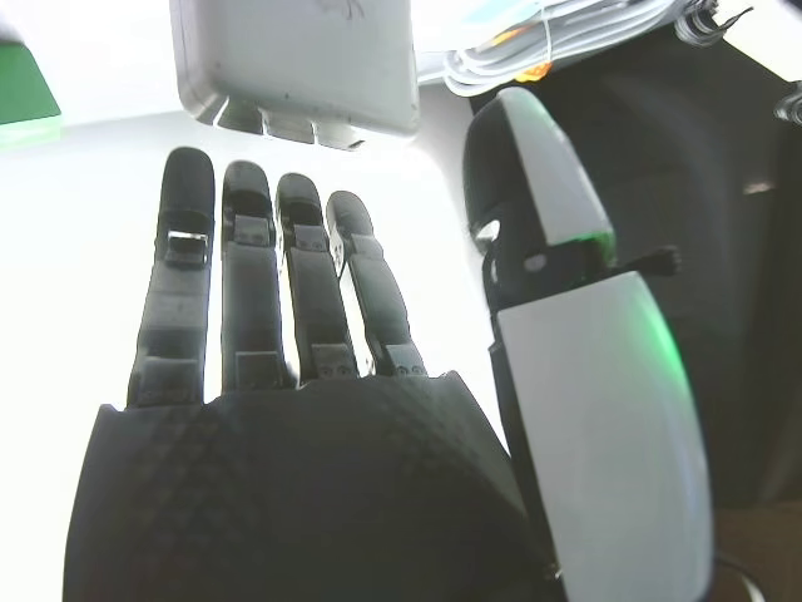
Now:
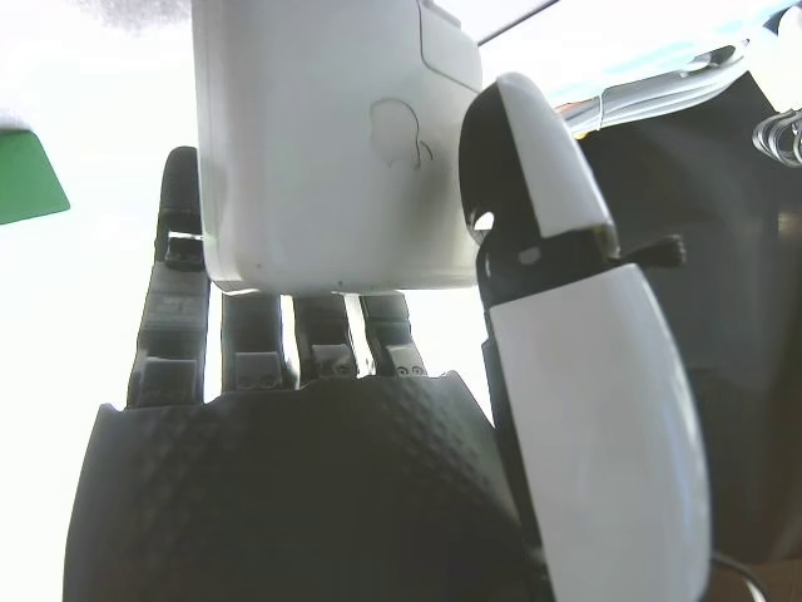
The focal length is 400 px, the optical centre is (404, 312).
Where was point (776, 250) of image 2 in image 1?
[741, 195]
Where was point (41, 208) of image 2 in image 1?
[35, 112]
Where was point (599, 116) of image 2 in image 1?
[548, 48]
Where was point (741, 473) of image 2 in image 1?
[724, 419]
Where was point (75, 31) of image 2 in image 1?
out of view
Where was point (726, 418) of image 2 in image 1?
[705, 364]
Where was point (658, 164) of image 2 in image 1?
[625, 120]
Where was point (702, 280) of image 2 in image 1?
[674, 229]
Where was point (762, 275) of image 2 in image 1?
[730, 220]
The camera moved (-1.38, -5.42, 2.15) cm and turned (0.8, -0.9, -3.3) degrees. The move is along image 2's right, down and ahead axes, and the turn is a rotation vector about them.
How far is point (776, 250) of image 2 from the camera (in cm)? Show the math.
In image 1: (741, 195)
Lens distortion: too large to triangulate
Depth by eye ≈ 61.8 cm
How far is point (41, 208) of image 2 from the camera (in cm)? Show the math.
In image 1: (35, 112)
Lens distortion: too large to triangulate
Depth by eye ≈ 14.7 cm
